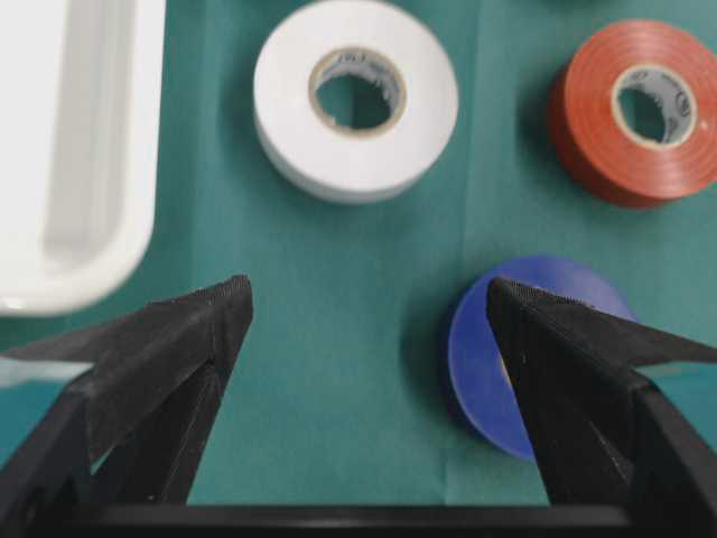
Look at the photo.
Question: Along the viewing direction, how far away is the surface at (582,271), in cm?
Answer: Estimated at 26.1 cm.

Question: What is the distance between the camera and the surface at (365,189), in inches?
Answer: Somewhere near 10.0 in.

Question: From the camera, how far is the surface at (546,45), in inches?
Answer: Around 11.7 in.

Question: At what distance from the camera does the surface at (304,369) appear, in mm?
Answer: It's 258 mm away.

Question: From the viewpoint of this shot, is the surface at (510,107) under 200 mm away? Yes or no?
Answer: no

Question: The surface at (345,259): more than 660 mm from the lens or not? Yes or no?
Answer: no

